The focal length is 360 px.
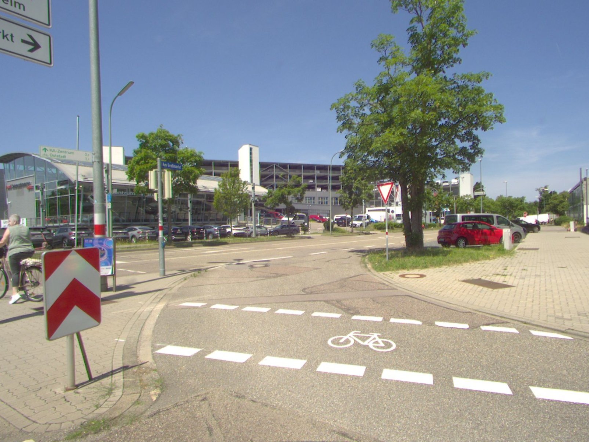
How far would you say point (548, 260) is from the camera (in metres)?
12.3

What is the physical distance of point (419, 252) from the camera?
48.3 feet

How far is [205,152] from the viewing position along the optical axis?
25.9m

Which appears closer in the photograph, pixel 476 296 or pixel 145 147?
pixel 476 296

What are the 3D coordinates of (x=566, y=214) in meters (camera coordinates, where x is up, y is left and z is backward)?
(1.43, -57.50, -73.64)

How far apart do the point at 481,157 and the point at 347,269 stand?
7.86m

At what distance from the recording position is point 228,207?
120 ft

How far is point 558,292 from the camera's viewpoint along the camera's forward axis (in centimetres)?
745

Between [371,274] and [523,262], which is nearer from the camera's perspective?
[371,274]

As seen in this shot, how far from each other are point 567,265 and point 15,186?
63493 millimetres

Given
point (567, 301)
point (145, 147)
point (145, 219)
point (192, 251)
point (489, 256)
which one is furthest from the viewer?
point (145, 219)

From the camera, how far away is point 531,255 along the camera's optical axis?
47.0ft

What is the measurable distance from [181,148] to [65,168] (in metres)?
25.1

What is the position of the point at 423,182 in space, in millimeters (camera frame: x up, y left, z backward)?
(1470, -5192, -14276)

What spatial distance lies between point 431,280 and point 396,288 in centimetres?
140

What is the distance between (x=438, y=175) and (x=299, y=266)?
646 cm

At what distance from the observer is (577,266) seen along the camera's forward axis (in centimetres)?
1078

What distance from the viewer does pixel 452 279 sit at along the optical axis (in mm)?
9565

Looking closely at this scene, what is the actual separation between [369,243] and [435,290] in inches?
785

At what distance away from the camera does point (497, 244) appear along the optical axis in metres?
19.0

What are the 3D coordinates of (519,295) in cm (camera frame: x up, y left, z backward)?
(-152, -478, -742)

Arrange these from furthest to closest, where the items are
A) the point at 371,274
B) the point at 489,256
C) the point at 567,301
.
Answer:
the point at 489,256
the point at 371,274
the point at 567,301
